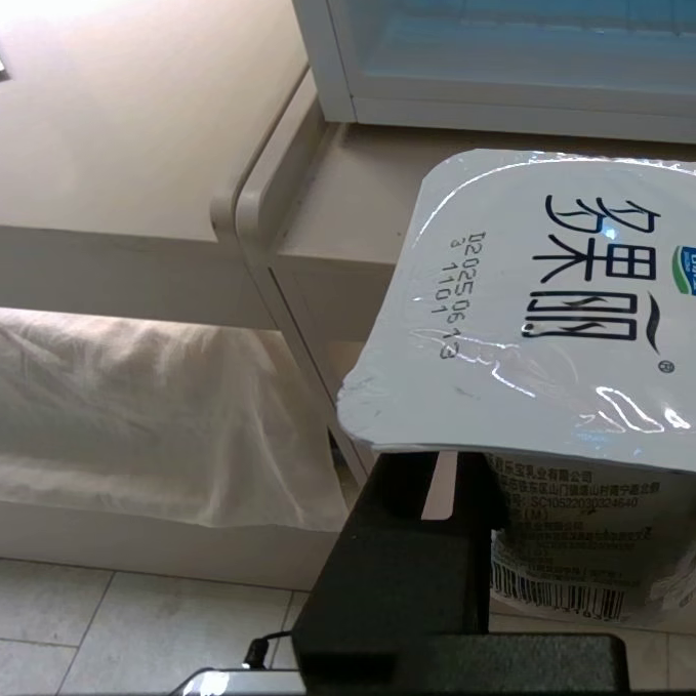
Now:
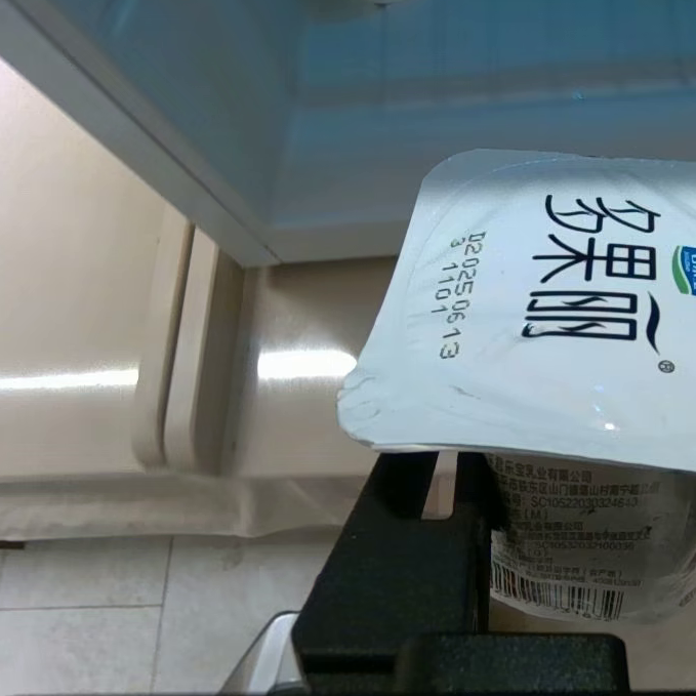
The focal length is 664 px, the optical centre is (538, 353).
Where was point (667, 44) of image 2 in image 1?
[666, 19]
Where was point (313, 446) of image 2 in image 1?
[351, 241]
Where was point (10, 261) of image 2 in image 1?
[141, 110]
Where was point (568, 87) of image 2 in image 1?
[593, 31]
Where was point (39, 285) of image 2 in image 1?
[159, 126]
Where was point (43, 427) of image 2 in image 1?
[133, 207]
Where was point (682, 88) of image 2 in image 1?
[674, 41]
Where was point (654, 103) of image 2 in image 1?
[653, 45]
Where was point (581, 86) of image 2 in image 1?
[603, 32]
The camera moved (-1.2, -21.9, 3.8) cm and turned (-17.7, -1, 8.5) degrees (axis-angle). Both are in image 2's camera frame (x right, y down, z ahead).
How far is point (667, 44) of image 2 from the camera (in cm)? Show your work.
In image 1: (666, 19)
Lens distortion: small
Without the rotation = (666, 19) rotated by (17.7, 1, -8.5) degrees = (631, -321)
Shift in y = -321 - 44 = -365 px
Pixels from centre = -321 - 353 = -674 px
Depth = (focal length * move down - pixels from centre * move ahead) / shift = (664 * (-21.9) - (-674) * 3.8) / (-365) = (-14541.6 - (-2561.2)) / (-365) = -11980.4 / (-365) = 32.8 cm
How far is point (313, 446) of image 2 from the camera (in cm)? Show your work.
In image 1: (351, 241)
Lens distortion: small
Without the rotation = (351, 241) rotated by (17.7, 1, -8.5) degrees = (313, 45)
Shift in y = 45 - 446 = -401 px
Pixels from centre = 45 - 353 = -308 px
Depth = (focal length * move down - pixels from centre * move ahead) / shift = (664 * (-21.9) - (-308) * 3.8) / (-401) = (-14541.6 - (-1170.4)) / (-401) = -13371.2 / (-401) = 33.3 cm
